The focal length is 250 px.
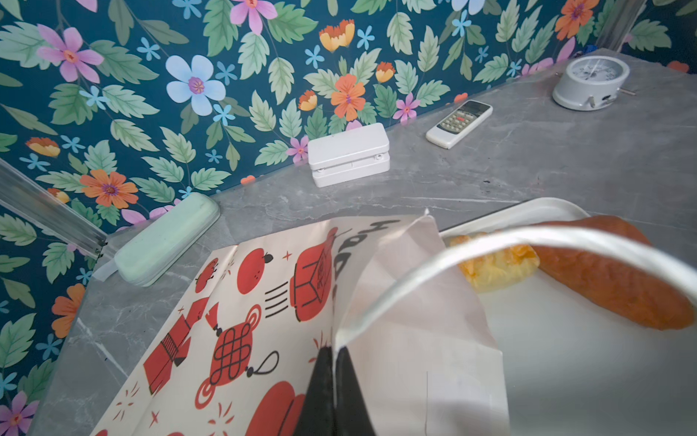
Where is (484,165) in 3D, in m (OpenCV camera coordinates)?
(0.221, -0.080, 0.422)

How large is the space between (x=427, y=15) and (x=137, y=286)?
65.9 cm

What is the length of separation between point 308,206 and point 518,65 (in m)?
0.55

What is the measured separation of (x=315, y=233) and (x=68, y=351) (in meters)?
0.45

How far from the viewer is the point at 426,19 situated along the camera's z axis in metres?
0.45

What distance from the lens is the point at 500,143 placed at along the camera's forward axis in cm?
44.5

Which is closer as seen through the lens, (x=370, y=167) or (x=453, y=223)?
(x=453, y=223)

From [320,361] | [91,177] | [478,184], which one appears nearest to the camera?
[320,361]

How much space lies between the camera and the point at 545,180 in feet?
1.25

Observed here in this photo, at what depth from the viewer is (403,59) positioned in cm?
48.3

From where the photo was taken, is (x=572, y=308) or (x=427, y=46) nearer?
(x=572, y=308)

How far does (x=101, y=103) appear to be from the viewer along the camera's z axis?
0.37 m

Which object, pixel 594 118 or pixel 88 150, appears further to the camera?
pixel 594 118

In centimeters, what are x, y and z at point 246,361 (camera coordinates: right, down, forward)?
(-5.9, 7.7, 13.9)

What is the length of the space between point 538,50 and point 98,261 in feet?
3.28

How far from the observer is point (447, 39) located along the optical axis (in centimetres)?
48.5

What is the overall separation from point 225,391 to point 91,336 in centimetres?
39.1

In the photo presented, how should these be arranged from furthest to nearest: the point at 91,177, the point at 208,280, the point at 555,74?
the point at 555,74 > the point at 91,177 > the point at 208,280

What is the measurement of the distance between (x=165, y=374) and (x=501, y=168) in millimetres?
485

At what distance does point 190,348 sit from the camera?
18.7 cm

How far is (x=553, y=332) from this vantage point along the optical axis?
0.859ft

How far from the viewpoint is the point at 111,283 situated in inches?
15.93

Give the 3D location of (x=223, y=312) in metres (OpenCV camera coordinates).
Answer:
(-0.098, 0.069, 0.188)
